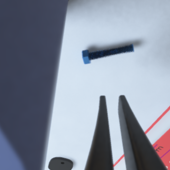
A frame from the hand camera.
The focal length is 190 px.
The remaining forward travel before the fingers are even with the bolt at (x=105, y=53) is 3.1 cm.
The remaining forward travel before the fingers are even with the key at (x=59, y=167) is 4.1 cm.
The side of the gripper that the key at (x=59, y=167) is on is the left.
